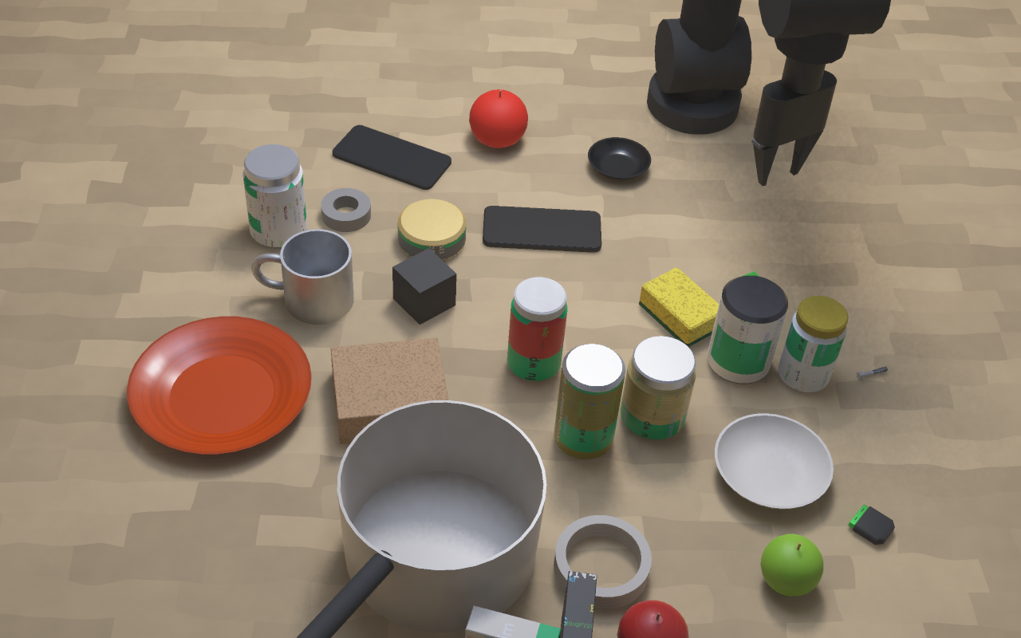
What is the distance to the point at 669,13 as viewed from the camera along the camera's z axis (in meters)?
2.025

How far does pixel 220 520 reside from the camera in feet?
4.406

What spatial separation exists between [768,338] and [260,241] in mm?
628

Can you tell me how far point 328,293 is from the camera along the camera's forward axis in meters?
1.504

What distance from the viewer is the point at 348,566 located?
1.289 m

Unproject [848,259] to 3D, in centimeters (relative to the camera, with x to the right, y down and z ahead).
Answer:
(42.9, -7.5, 166.1)

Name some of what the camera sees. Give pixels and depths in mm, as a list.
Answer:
- jar [813, 344]: 1439 mm
- bowl [774, 461]: 1427 mm

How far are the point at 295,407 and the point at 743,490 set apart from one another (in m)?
0.491

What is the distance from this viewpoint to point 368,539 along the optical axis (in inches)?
52.41

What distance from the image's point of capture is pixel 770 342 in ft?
4.789

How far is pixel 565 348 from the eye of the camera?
5.026ft

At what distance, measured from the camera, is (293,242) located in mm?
1529

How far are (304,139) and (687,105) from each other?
528 mm

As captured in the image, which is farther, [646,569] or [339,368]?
[339,368]

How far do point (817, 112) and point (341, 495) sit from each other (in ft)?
2.240

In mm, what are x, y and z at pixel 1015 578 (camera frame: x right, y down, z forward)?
(519, 267, 1344)

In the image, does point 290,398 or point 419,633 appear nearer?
point 419,633

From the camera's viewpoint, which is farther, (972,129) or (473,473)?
(972,129)
